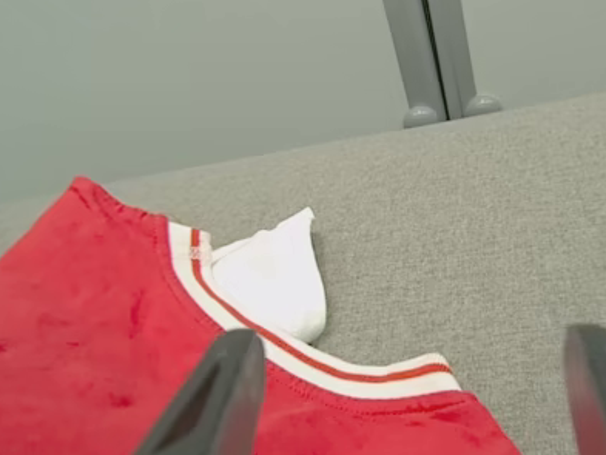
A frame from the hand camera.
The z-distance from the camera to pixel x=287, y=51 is 808mm.
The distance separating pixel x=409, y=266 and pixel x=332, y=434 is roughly 108mm.
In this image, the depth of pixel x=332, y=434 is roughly 221mm.
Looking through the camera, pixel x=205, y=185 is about 460mm away.
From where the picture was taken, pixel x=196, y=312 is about 286mm away.
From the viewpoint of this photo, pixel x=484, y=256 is 303mm away.
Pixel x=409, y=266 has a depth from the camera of 312mm.
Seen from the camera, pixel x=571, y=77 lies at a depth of 760mm.
